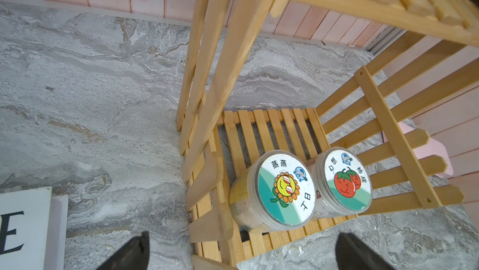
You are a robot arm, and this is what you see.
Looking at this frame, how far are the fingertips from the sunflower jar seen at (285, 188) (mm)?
About 138 mm

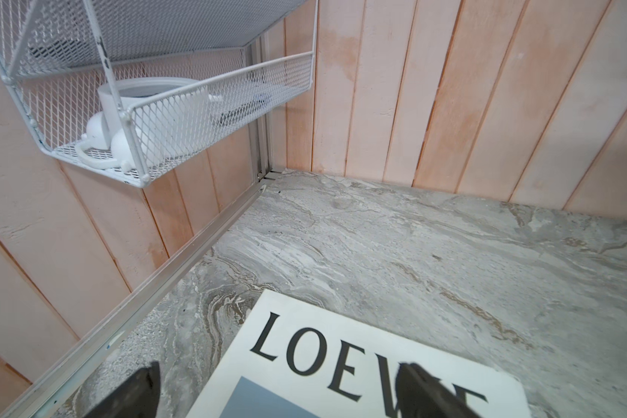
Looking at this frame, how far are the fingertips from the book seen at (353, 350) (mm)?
About 89 mm

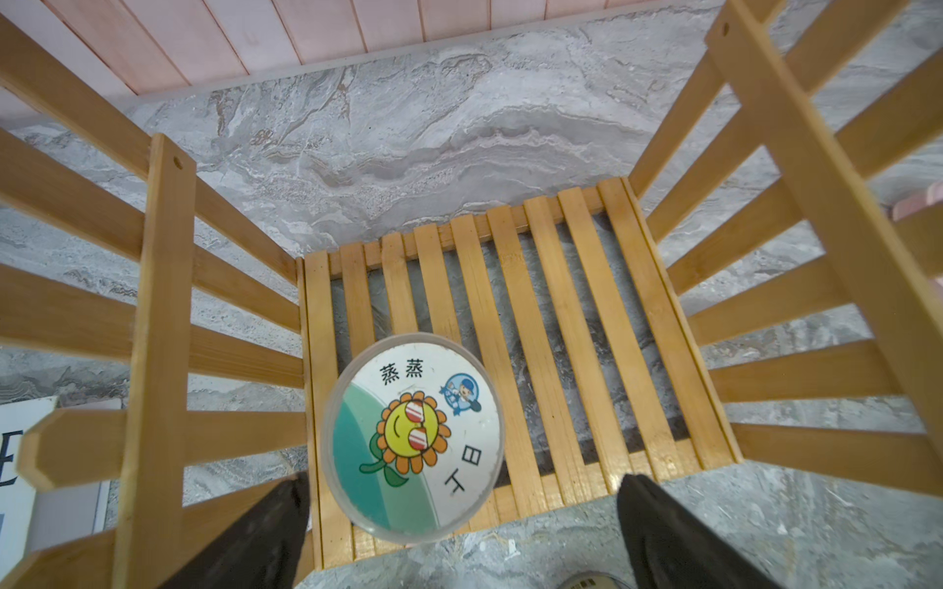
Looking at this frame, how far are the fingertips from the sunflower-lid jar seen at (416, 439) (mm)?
About 53 mm

